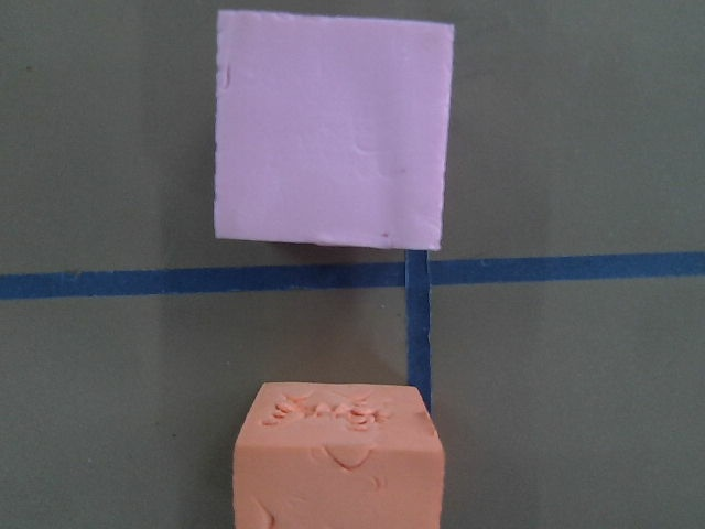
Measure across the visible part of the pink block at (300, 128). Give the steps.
Actual size ~ 6.2 cm
Opposite edges: (216, 123), (446, 137)
Apparent size = sqrt((446 - 216)**2 + (137 - 123)**2) = 230 px
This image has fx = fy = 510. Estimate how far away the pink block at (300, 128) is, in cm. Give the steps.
Depth = focal length * actual size / apparent size = 510 * 6.2 / 230 = 13.7 cm
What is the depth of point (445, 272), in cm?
20.3
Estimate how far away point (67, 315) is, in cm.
19.8
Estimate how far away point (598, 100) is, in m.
0.199
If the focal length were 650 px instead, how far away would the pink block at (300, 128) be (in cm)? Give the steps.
Depth = focal length * actual size / apparent size = 650 * 6.2 / 230 = 17.5 cm
